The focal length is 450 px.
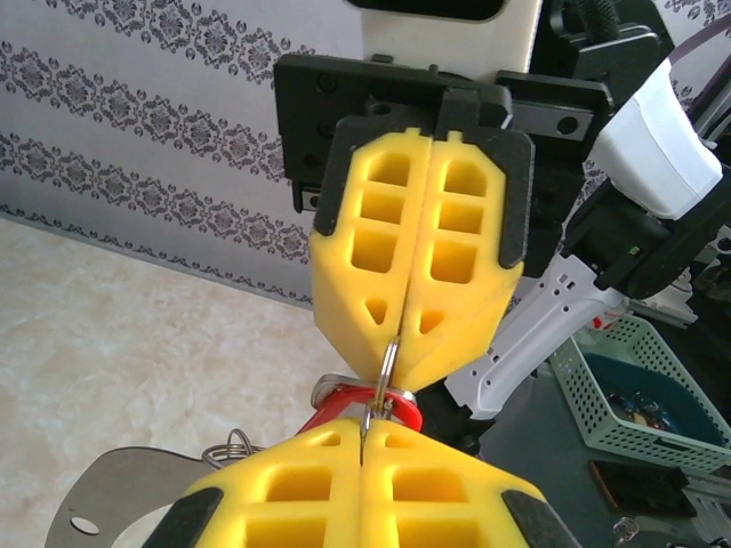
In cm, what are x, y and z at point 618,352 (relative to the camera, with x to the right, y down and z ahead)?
(56.1, 16.0, 96.0)

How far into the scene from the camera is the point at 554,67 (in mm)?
202

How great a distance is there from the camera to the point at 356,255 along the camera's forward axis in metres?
0.11

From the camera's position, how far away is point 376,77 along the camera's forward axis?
13.1 centimetres

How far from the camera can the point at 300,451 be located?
76 mm

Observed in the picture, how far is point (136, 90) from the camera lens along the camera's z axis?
0.64 m

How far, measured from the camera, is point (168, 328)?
24.66 inches

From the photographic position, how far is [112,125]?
66.7 centimetres

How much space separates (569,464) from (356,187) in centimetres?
72.1

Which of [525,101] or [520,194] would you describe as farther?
[525,101]

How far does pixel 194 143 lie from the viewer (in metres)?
0.68

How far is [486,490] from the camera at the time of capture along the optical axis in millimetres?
64

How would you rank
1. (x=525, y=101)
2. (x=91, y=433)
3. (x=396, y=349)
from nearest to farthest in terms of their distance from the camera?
1. (x=396, y=349)
2. (x=525, y=101)
3. (x=91, y=433)

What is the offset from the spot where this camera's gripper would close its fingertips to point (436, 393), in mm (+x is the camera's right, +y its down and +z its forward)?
(88, 96, 412)

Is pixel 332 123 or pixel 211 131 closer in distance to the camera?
pixel 332 123

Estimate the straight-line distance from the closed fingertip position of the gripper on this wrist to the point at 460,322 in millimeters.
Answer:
33

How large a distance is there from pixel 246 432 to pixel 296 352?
0.521 ft

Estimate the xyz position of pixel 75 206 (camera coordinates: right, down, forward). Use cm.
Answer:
(-47.3, -12.0, 74.7)

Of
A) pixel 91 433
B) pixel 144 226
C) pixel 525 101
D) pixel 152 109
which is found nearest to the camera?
pixel 525 101

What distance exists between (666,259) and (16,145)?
0.87 meters

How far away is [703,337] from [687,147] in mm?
3177

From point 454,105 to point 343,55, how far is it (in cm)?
54.3

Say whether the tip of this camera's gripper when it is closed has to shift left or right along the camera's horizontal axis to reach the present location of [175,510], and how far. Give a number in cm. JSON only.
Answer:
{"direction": "left", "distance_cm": 2.5}

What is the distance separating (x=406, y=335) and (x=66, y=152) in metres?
0.78

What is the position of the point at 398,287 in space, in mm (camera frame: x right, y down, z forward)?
(9, 2, 102)

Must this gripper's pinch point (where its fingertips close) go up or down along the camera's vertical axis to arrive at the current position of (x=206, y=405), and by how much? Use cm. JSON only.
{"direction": "down", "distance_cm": 12.4}

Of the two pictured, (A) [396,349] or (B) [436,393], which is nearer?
(A) [396,349]
